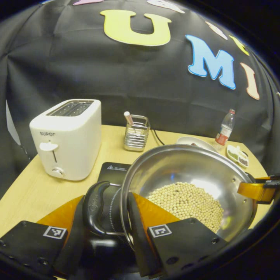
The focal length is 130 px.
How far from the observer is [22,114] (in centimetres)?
43.1

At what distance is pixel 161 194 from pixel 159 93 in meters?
0.467

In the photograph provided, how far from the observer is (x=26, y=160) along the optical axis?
55.3 centimetres

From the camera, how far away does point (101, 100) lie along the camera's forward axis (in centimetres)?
50.0

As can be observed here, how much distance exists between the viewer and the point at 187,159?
0.908 feet

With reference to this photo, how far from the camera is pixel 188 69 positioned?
1.540 feet

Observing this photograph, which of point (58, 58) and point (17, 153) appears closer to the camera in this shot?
point (58, 58)

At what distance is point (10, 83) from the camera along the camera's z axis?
0.300 meters

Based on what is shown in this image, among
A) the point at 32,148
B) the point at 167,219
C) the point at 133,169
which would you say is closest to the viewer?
the point at 167,219

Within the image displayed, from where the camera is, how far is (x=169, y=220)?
85mm

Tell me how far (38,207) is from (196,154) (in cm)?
39.0

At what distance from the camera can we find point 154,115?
58.7cm

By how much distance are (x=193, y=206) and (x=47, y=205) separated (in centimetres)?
31.6

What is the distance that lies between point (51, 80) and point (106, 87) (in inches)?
10.23

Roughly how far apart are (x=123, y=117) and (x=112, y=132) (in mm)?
99

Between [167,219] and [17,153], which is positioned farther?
[17,153]

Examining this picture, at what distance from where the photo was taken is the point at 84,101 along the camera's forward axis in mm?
331

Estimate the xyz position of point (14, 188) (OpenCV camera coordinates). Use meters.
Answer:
(-0.308, 0.150, 0.170)

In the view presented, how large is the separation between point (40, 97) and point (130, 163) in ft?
1.747

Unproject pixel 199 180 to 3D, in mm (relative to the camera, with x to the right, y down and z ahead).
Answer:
(160, 111, 276)

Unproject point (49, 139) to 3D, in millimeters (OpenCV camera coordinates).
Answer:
(-162, -3, 181)

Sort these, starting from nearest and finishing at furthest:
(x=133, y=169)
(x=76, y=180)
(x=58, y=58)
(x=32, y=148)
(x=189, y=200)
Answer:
(x=133, y=169) < (x=189, y=200) < (x=76, y=180) < (x=58, y=58) < (x=32, y=148)
